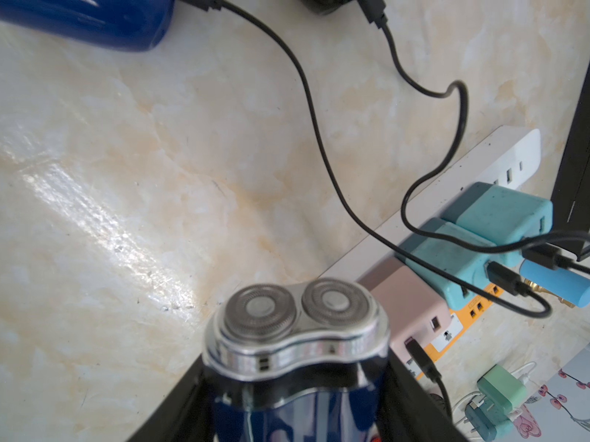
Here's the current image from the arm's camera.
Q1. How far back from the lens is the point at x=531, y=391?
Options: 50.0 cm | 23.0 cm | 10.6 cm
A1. 50.0 cm

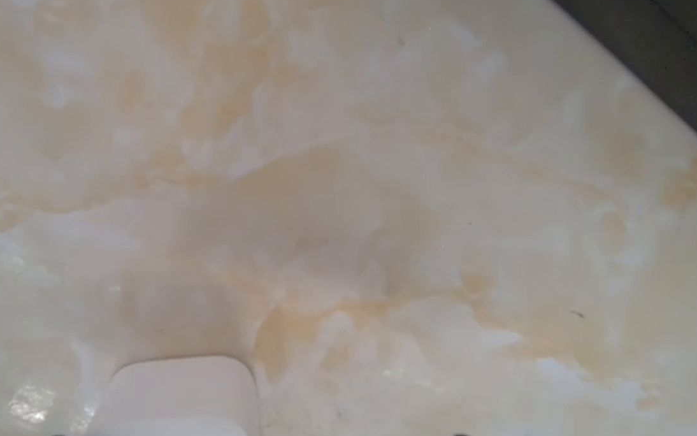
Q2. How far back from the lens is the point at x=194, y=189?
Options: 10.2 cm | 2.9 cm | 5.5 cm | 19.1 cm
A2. 10.2 cm

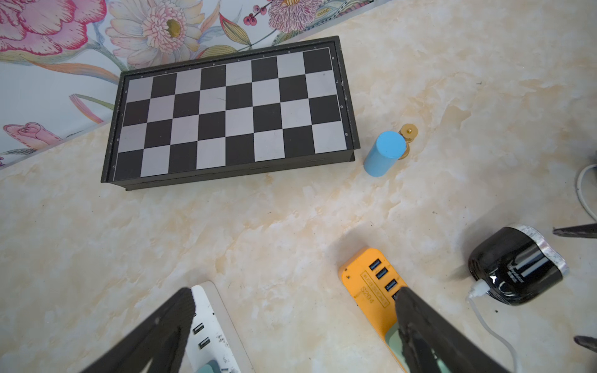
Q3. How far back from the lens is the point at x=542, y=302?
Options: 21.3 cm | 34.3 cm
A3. 21.3 cm

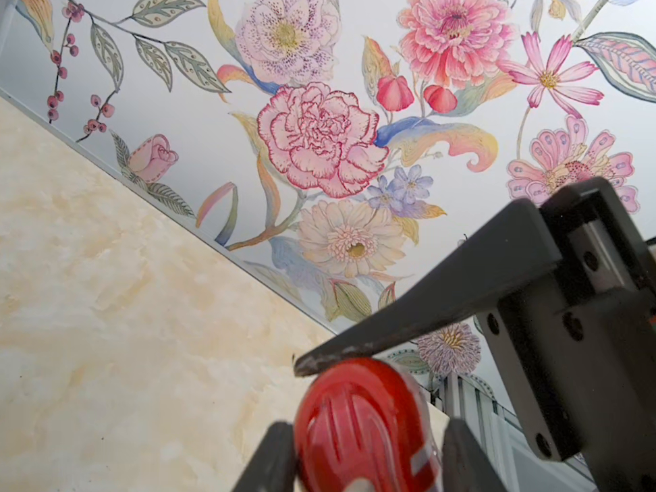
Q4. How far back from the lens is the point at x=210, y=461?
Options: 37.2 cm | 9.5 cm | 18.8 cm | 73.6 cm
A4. 37.2 cm

